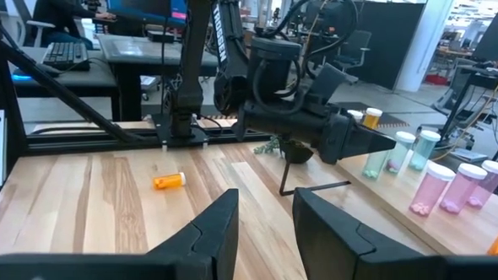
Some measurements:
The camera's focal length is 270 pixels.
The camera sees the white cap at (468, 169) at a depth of 32.3 centimetres.
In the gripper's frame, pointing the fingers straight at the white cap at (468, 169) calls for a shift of 26.3 centimetres to the right and 7.6 centimetres down.
